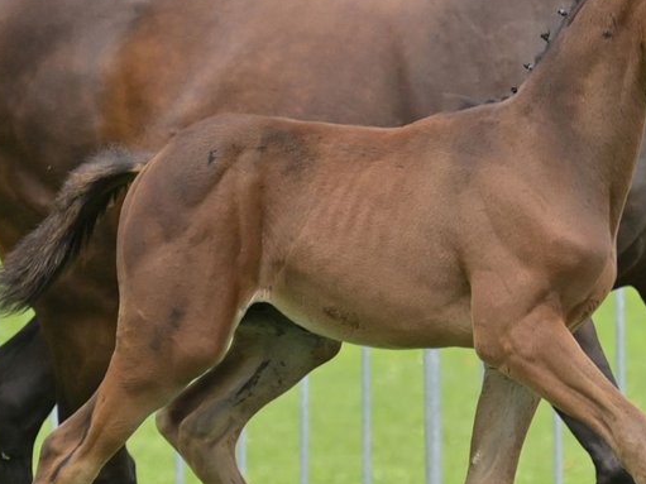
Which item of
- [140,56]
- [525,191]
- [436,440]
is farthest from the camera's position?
[436,440]

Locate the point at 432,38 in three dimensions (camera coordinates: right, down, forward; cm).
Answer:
(27, -49, 1044)

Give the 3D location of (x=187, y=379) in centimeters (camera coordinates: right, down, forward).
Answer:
(-30, 31, 957)

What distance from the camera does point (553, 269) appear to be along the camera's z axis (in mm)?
9118

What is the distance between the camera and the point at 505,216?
361 inches

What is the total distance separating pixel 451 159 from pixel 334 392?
12.3 meters

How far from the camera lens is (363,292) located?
30.8ft

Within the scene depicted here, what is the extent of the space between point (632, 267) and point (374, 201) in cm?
112

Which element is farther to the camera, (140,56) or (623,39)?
(140,56)

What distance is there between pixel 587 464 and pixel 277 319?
29.7 ft

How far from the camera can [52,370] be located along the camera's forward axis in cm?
1175

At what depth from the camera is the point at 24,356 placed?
11.9m

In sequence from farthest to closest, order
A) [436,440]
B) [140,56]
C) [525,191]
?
[436,440] > [140,56] > [525,191]

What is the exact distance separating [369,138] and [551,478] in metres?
8.62

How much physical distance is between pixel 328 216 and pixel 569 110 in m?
0.58

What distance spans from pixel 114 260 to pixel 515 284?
1.98 meters

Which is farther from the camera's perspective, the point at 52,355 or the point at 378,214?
the point at 52,355

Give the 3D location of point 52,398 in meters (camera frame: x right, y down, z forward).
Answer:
(-0.74, 0.43, 11.83)

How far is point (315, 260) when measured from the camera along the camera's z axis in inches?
371

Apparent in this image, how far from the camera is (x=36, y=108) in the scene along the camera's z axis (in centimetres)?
1123

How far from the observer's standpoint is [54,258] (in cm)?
986

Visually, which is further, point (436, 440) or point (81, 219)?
point (436, 440)

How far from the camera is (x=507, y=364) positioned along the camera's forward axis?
357 inches
